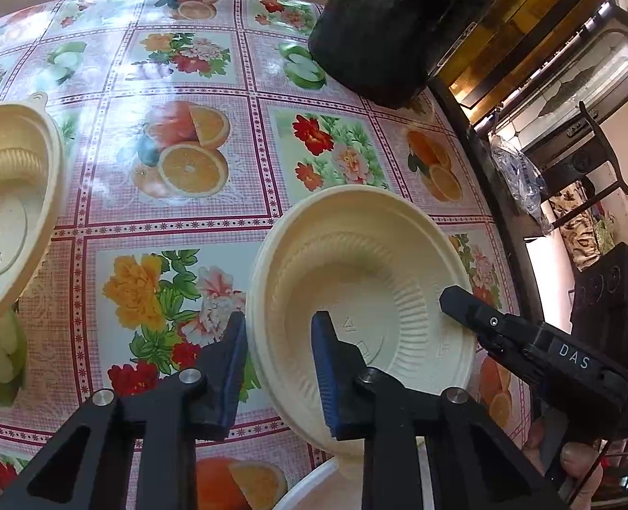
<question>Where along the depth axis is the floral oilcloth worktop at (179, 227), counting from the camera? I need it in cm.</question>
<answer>16.0 cm</answer>
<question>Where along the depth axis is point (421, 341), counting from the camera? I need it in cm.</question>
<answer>18.5 cm</answer>
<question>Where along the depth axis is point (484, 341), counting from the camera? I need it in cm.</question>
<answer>17.5 cm</answer>
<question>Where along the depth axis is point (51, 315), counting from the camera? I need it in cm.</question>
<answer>11.0 cm</answer>
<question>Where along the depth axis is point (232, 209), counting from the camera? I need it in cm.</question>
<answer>17.8 cm</answer>
